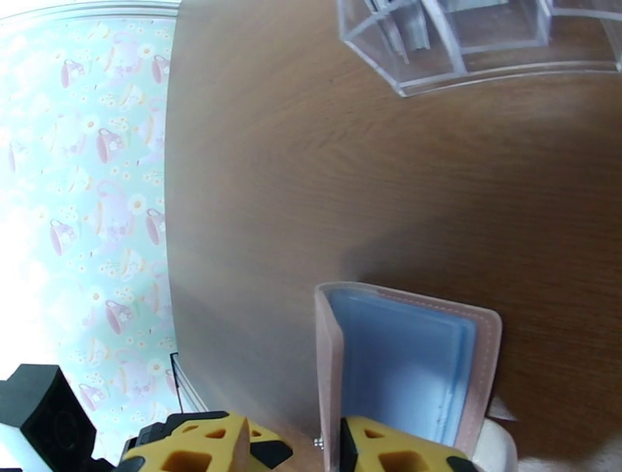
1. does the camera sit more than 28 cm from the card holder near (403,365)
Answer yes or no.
No
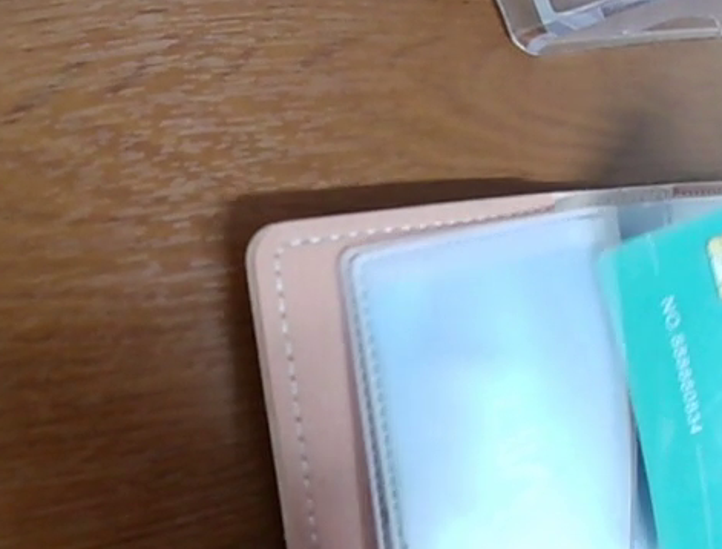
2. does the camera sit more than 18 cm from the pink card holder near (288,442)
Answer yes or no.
No
